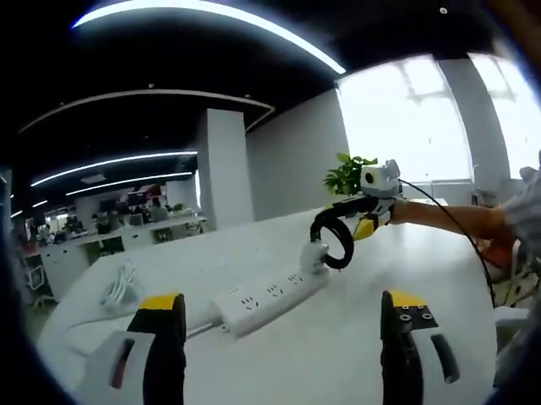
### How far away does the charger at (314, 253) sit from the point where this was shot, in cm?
28.8 centimetres

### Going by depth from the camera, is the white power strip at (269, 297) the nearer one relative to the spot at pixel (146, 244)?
Yes

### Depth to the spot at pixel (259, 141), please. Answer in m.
3.646 metres

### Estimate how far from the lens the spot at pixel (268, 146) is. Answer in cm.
345.7 centimetres

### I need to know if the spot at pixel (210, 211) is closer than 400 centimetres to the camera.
Yes

